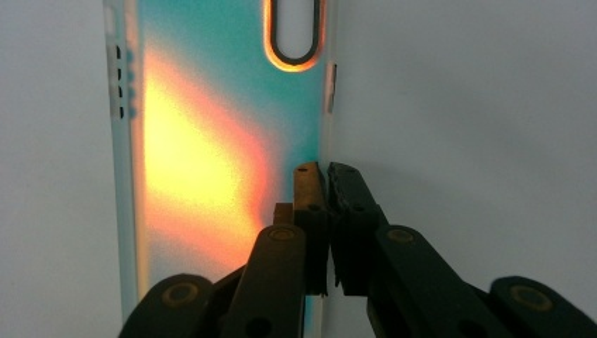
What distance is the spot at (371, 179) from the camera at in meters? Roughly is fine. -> Around 0.11 metres
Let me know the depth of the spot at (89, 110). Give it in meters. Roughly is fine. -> Around 0.11 metres
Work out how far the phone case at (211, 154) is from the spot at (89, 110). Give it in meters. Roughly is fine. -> Around 0.05 metres
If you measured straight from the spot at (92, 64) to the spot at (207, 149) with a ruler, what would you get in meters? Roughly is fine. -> Around 0.05 metres
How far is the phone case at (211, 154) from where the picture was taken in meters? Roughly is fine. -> Around 0.11 metres
